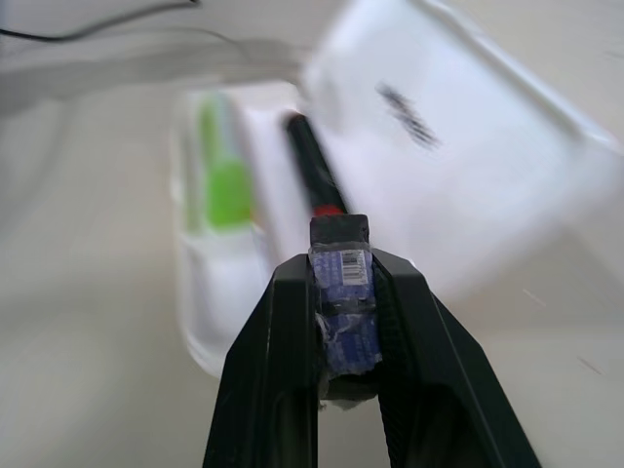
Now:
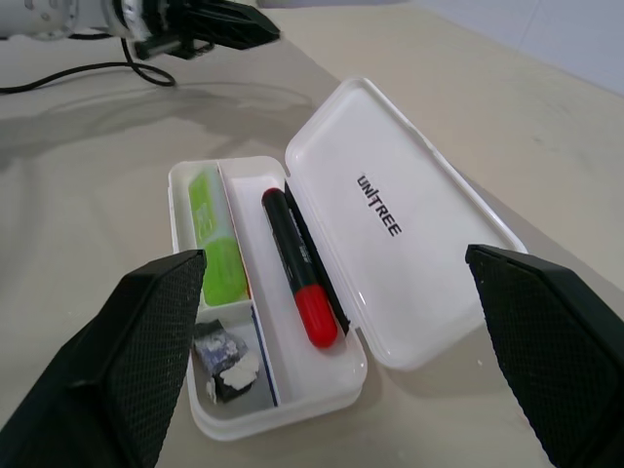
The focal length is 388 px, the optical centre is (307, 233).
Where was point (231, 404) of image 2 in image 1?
hidden
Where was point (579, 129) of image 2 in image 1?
out of view
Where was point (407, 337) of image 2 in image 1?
[440, 263]
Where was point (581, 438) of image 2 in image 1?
on the gripper
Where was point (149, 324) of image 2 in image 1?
on the gripper
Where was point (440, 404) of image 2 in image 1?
[481, 340]
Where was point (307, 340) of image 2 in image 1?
hidden
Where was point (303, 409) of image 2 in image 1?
hidden
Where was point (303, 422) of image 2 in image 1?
hidden
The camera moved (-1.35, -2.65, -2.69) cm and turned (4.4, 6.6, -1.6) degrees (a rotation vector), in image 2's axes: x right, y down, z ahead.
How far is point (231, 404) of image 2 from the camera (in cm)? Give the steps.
Same point in image 1: hidden, so can't triangulate
Depth ≈ 19.2 cm
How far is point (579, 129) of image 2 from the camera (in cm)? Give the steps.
Same point in image 1: out of view, so can't triangulate
Depth ≈ 46.2 cm
